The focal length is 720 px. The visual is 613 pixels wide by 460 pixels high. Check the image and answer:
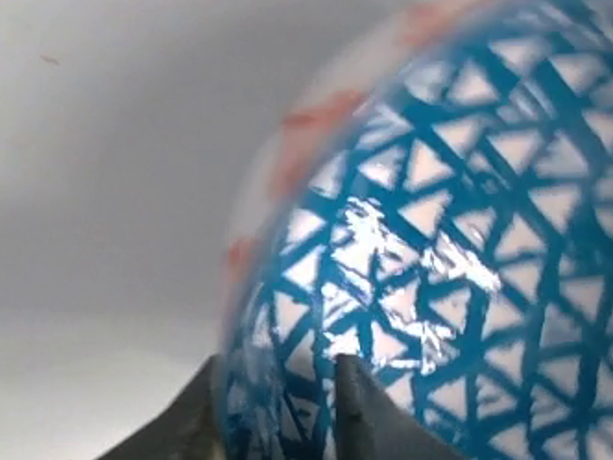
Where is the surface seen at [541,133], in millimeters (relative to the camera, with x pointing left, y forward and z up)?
(-48, 149, 19)

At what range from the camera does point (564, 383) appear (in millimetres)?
160

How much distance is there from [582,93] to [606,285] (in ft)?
0.141

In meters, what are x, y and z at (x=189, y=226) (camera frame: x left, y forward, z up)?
(0.024, 0.149, 0.001)

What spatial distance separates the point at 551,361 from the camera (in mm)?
161

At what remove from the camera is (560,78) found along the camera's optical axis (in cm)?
14.0

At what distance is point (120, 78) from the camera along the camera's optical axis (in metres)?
0.129

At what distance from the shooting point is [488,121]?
14.6cm

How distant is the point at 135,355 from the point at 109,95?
0.060 metres

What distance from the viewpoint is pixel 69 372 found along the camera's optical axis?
0.154m

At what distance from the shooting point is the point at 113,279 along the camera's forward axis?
14.8 cm

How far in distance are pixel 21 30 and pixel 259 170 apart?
51 mm

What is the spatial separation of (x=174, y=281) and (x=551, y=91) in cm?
8.5

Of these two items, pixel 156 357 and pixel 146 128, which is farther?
pixel 156 357

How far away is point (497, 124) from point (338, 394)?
2.49 inches

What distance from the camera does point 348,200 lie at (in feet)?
0.483

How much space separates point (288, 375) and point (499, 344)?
5.2 cm

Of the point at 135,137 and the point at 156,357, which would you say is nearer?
the point at 135,137

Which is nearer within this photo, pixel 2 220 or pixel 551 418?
pixel 2 220

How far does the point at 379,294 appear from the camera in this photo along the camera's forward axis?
158 mm

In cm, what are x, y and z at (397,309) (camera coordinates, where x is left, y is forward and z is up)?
(-2.0, 16.0, -1.8)
